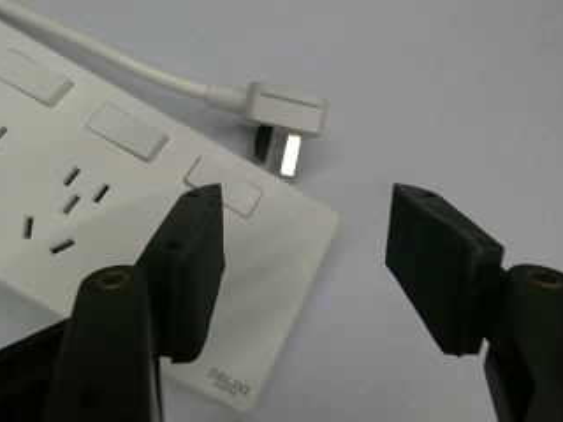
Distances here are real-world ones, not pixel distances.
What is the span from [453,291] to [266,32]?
0.181 meters

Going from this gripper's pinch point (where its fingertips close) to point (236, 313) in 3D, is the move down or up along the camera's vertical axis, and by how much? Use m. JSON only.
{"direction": "down", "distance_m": 0.036}

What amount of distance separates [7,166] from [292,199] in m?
0.108

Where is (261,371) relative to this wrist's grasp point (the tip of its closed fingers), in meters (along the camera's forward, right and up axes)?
(0.024, -0.017, -0.055)

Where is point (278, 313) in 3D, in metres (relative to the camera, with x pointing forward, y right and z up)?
(0.143, -0.001, -0.038)

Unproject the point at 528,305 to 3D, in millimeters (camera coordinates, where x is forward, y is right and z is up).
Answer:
(66, 43, -16)

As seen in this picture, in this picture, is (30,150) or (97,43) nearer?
(30,150)

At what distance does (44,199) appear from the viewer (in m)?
0.139

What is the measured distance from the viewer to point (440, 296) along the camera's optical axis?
8.7cm

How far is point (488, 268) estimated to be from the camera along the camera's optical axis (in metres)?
0.077

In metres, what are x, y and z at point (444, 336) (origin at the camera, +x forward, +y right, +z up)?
(0.086, 0.037, -0.028)

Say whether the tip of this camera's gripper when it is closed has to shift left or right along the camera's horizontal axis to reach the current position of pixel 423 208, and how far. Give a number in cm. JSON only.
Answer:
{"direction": "right", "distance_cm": 2.5}

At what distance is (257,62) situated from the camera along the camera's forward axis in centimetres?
20.5

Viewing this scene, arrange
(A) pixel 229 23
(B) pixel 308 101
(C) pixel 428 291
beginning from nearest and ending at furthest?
(C) pixel 428 291, (B) pixel 308 101, (A) pixel 229 23

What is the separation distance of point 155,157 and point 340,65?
121 mm

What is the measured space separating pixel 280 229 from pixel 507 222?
0.438 feet

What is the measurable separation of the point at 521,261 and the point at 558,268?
23 mm

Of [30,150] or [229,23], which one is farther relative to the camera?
[229,23]

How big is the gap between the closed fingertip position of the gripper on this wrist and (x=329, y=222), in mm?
48

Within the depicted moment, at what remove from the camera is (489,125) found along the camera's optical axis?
0.225 meters

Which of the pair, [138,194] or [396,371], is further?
[396,371]

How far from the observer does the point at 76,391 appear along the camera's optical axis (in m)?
0.050

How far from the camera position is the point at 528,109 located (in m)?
0.235

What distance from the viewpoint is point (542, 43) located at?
258mm

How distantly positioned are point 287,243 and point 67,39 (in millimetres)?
135

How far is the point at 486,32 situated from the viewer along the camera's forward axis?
249 mm

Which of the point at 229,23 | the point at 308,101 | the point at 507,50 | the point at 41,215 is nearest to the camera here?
the point at 41,215
